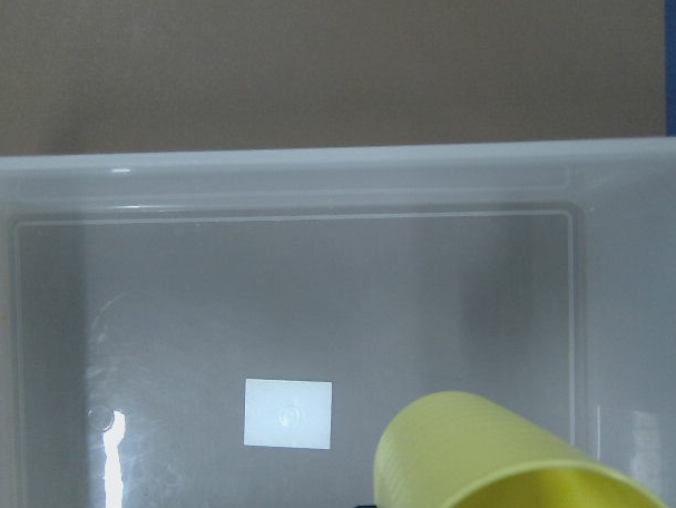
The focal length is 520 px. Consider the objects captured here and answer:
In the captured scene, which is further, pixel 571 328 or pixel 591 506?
pixel 571 328

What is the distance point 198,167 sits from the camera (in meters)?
0.171

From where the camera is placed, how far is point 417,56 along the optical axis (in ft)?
0.865

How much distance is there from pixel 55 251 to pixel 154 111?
0.295 ft

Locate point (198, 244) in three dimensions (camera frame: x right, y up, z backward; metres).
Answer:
(-0.072, 0.005, -0.270)

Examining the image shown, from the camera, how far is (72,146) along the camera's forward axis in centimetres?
27.5

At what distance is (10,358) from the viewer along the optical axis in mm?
275

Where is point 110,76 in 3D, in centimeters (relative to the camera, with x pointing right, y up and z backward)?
(-11.9, 9.3, -27.3)

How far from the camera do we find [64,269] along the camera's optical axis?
27.4 centimetres

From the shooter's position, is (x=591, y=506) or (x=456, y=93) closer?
(x=591, y=506)

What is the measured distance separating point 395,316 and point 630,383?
0.392 feet

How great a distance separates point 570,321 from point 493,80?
12.8 cm

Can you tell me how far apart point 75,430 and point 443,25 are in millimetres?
285

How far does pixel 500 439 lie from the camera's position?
167 millimetres

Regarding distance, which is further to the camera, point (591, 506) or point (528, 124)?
point (528, 124)

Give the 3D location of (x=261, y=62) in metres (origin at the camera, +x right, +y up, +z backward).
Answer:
(-0.040, 0.098, -0.268)

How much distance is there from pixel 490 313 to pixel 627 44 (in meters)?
0.152

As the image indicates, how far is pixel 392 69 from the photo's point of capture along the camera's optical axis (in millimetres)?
264

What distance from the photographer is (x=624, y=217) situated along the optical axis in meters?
0.256

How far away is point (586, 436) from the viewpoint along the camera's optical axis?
0.258 meters

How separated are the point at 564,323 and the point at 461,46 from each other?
14.9 cm
